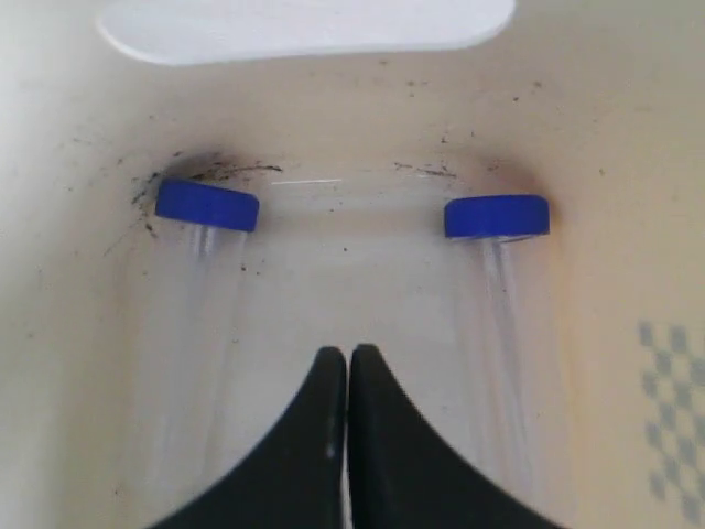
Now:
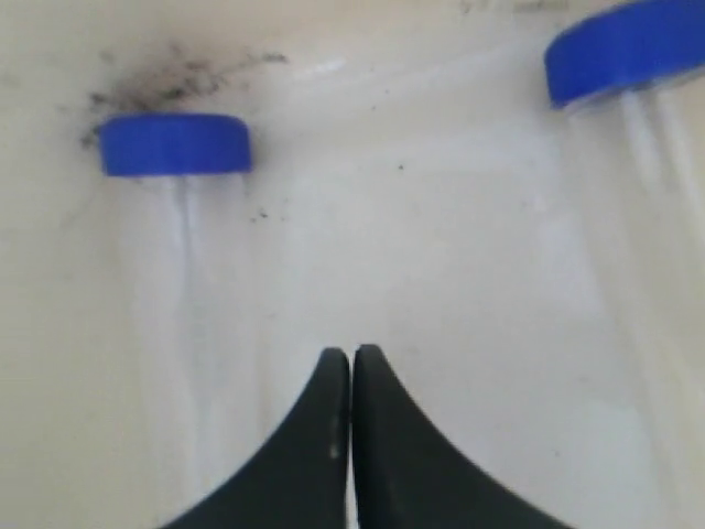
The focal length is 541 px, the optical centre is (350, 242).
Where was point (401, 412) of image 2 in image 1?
on the gripper
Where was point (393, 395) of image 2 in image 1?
on the gripper
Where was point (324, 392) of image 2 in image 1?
on the gripper
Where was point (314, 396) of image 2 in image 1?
on the gripper
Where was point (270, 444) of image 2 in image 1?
on the gripper
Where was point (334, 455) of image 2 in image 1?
on the gripper
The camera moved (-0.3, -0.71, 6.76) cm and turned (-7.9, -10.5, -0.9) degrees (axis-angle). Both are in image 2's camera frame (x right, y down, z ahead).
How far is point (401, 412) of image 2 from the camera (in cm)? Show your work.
In image 1: it moves with the camera, so can't triangulate
Estimated depth ≈ 8.8 cm
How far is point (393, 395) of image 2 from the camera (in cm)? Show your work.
In image 1: it moves with the camera, so can't triangulate
Estimated depth ≈ 9.3 cm
